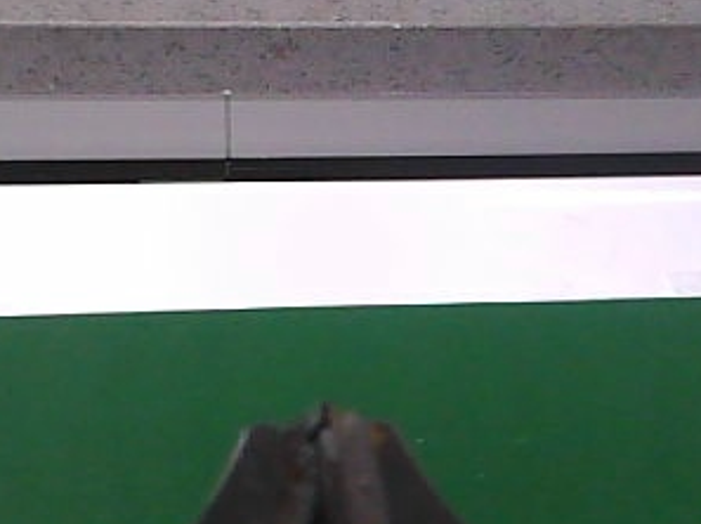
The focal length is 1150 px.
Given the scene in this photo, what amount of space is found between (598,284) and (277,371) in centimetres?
20.4

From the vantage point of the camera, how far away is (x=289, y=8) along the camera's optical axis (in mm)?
544

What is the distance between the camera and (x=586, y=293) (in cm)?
54.8

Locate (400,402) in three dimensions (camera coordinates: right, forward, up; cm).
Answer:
(1.7, 40.3, -4.9)

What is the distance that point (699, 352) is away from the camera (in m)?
0.428

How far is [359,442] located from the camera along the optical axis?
0.107 metres

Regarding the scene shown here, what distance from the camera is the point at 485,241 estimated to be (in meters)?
0.572

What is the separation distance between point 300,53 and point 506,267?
14.2cm

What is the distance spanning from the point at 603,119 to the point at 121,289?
0.261 meters

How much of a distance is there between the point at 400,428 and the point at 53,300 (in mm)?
205

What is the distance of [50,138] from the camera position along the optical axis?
0.581m

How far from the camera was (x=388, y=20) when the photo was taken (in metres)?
0.542

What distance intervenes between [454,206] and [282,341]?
195mm

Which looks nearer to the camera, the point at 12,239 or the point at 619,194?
the point at 12,239

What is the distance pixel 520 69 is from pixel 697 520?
25.9 cm

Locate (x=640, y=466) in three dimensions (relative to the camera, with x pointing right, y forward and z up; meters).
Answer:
(0.096, 0.388, -0.067)

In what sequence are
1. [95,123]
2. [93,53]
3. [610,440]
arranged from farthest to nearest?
1. [95,123]
2. [93,53]
3. [610,440]

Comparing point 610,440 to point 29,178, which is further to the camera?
point 29,178

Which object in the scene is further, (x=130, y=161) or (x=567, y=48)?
(x=130, y=161)

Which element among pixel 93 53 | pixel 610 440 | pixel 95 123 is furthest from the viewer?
pixel 95 123

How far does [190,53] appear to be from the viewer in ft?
1.771

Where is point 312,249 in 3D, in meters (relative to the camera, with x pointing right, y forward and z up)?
(-0.018, 0.562, 0.006)

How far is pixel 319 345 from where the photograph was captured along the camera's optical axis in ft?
1.382
